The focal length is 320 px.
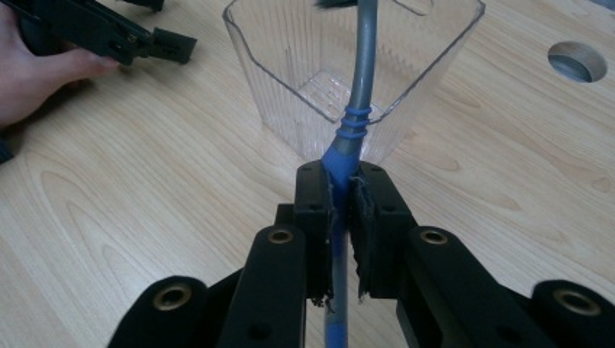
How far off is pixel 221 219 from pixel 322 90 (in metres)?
0.141

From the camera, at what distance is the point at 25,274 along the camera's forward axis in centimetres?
22.0

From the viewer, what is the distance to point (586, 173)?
0.243 meters

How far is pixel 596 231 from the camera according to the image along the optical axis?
224 millimetres

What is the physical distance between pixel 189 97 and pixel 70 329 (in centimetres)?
19.2

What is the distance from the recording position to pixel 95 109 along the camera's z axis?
277 mm

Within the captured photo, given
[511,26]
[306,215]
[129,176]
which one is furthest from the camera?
[511,26]

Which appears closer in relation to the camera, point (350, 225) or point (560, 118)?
point (350, 225)

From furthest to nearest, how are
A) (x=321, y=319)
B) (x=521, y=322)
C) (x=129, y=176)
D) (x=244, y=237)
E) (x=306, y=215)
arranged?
(x=129, y=176) > (x=244, y=237) > (x=321, y=319) > (x=306, y=215) > (x=521, y=322)

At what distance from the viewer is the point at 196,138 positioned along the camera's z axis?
26.2cm

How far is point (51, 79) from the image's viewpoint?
0.242 metres

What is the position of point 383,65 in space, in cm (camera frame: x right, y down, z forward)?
(5.8, -8.1, 23.6)

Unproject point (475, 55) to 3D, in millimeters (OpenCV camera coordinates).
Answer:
(157, -110, 293)

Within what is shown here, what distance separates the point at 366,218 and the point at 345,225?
21 millimetres

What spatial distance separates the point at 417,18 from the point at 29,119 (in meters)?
0.324

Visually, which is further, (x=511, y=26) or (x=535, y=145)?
(x=511, y=26)

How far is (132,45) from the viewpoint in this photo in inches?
9.31

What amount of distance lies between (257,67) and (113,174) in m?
0.155

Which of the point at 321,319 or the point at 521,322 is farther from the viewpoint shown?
the point at 321,319

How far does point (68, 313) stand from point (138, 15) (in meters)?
0.286

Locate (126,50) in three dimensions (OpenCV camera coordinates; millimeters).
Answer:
(-137, -94, 238)

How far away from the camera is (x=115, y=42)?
0.235m

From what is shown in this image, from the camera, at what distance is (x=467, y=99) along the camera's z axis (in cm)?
27.3
